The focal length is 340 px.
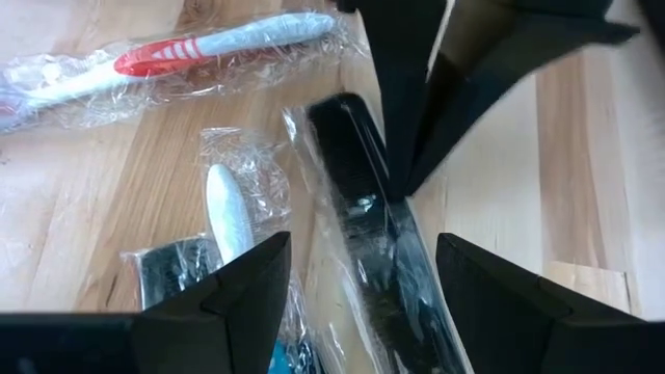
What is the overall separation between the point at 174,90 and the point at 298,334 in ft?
0.360

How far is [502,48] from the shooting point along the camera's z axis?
0.277 feet

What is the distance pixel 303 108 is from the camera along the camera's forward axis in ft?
0.479

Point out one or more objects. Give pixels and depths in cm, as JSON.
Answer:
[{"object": "red-and-white toothbrush", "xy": [197, 49], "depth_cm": 13.8}]

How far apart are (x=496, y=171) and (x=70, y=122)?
0.178 m

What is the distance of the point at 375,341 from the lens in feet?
0.398

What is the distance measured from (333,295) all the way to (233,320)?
0.225 feet

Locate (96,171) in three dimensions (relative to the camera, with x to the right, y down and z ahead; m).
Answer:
(-0.090, -0.006, 0.127)

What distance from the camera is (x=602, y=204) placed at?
0.500 feet

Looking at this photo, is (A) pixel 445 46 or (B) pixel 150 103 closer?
(A) pixel 445 46

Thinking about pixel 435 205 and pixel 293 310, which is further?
pixel 435 205

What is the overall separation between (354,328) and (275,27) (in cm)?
12.7

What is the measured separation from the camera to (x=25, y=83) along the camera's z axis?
0.122 meters

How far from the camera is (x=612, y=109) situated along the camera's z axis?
16.8cm

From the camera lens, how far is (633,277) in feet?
0.472

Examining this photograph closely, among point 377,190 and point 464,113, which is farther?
point 377,190

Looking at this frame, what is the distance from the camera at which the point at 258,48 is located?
146 mm

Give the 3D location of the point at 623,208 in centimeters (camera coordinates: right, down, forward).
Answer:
(13.4, 0.9, 15.3)
